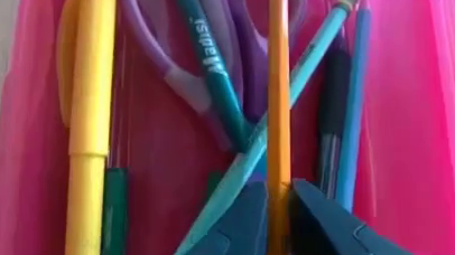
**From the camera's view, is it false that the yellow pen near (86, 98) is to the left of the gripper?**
no

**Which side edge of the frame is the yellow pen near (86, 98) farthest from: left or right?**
right

